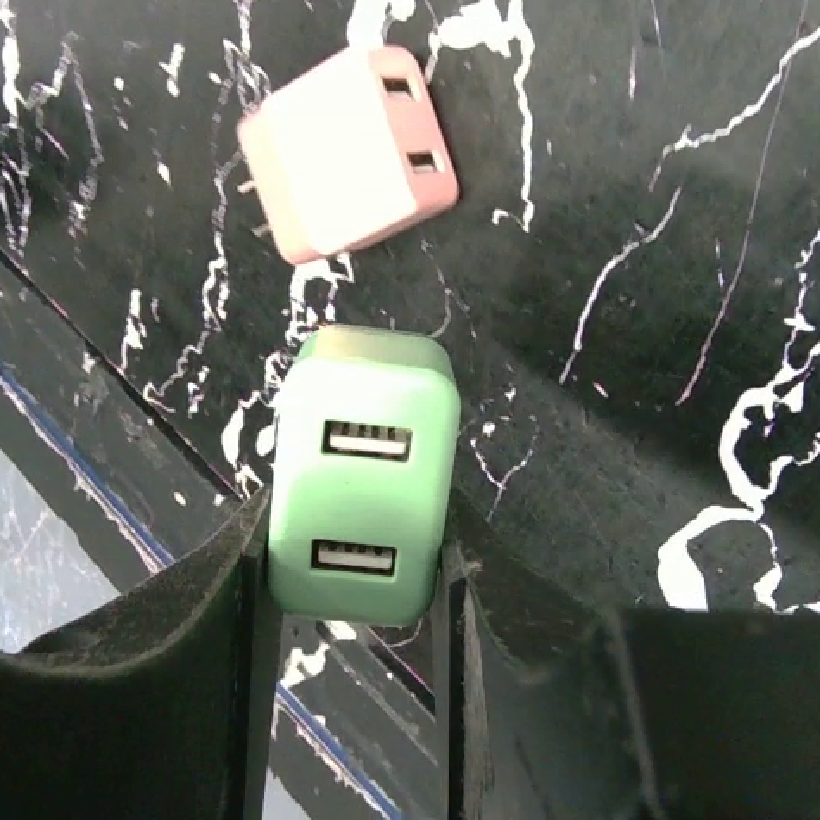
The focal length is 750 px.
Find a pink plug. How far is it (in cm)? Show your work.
Pixel: (349, 151)
Edges: (255, 186), (437, 116)
Apparent size = sqrt((437 - 255)^2 + (186 - 116)^2) = 195 px
Physical size ≈ 4.9 cm
Distance = focal length * physical size / apparent size = 750 * 4.9 / 195 = 18.8 cm
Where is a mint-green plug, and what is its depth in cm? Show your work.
Pixel: (363, 492)
Edges: (273, 464), (449, 486)
Apparent size = sqrt((449 - 273)^2 + (486 - 464)^2) = 177 px
Physical size ≈ 2.7 cm
Distance = focal length * physical size / apparent size = 750 * 2.7 / 177 = 11.4 cm
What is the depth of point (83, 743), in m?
0.053
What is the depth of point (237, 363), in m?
0.268
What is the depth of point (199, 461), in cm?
30.6
